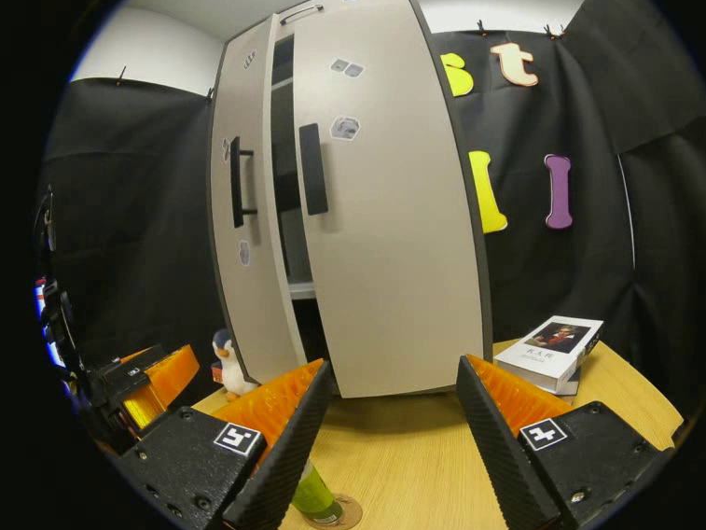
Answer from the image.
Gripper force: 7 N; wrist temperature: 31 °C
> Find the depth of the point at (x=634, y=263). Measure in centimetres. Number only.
72.7
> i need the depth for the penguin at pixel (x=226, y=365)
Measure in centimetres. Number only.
54.2
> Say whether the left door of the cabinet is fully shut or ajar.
The left door is ajar.
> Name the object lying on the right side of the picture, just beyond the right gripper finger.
It is a book with a white cover and a dark portrait on it.
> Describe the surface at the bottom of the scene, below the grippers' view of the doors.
It is a light wood-coloured tabletop.
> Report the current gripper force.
7 N
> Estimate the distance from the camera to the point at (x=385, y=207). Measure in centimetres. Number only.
36.5
